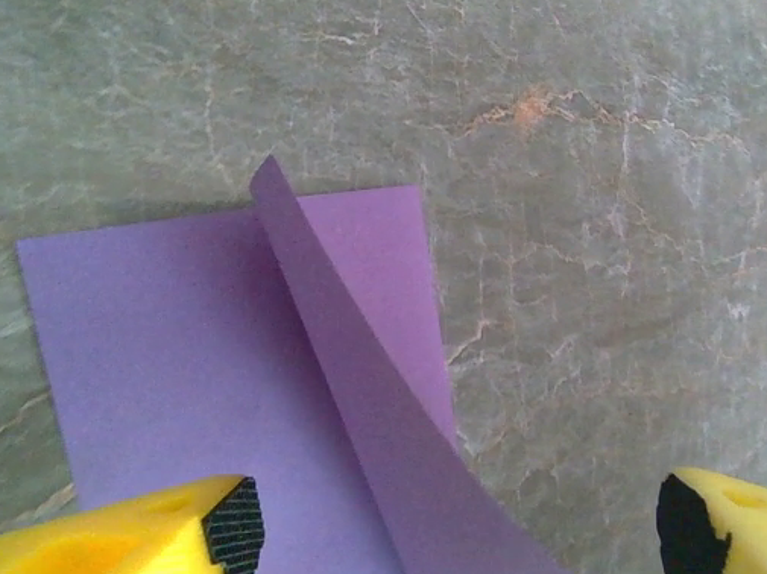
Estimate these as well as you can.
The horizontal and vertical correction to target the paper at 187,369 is 5.6 centimeters to the left and 0.0 centimeters up.
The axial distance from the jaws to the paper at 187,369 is 3.5 centimeters.
